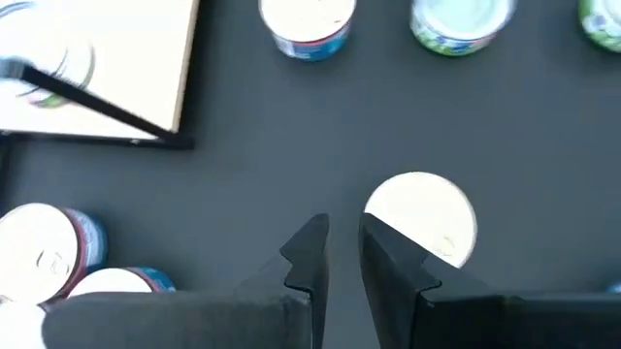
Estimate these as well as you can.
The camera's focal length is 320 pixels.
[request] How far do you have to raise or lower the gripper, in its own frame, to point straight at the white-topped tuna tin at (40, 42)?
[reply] You'd move 2.9 in up.
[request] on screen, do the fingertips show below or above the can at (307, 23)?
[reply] In the picture, the fingertips are below the can at (307, 23).
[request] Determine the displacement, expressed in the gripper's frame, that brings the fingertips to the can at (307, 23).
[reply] Shift 0.6 in left, 3.5 in up and 8.3 in forward.
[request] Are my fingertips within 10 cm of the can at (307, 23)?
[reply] no
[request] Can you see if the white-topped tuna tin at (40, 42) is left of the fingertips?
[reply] yes
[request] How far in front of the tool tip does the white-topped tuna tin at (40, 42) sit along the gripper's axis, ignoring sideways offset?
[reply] 7.1 in more.
